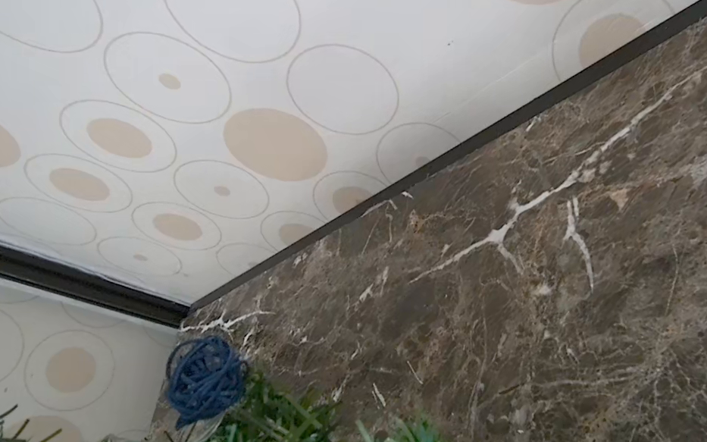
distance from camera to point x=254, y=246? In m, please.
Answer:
~0.746 meters
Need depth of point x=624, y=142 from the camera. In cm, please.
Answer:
~32.8 centimeters
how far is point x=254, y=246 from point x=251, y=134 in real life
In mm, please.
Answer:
~215 millimeters
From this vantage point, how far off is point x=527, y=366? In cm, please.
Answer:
~32.5 centimeters
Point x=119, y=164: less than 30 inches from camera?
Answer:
yes
